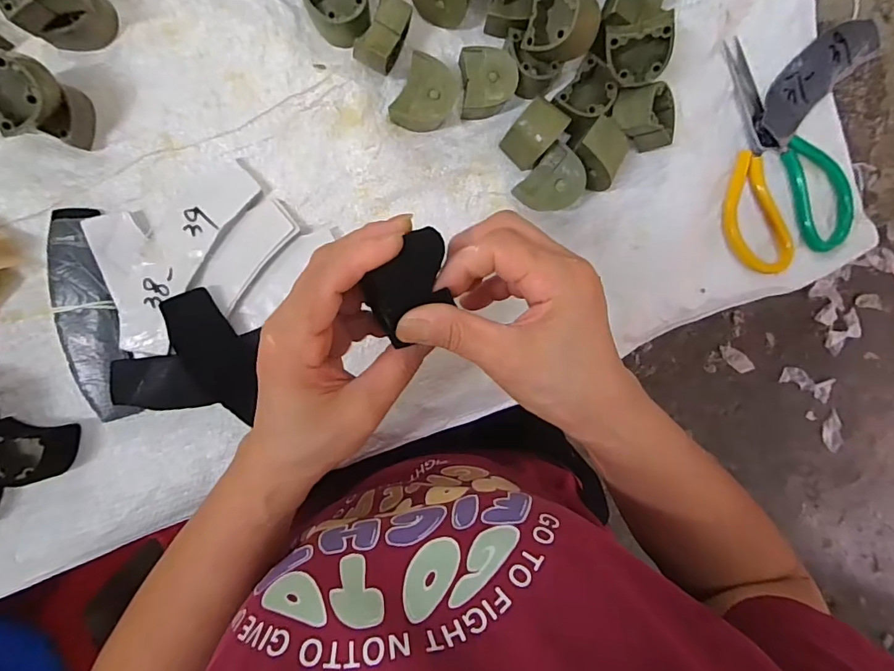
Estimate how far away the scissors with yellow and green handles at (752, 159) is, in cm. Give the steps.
Edges: (738, 39), (735, 257)
Actual span ≈ 18.6 cm
Span in pixels = √((738 - 735)² + (257 - 39)²) = 218 px
Focal length ≈ 480 px
Distance = focal length × actual span / span in pixels = 480 × 18.6 / 218 = 41.0 cm
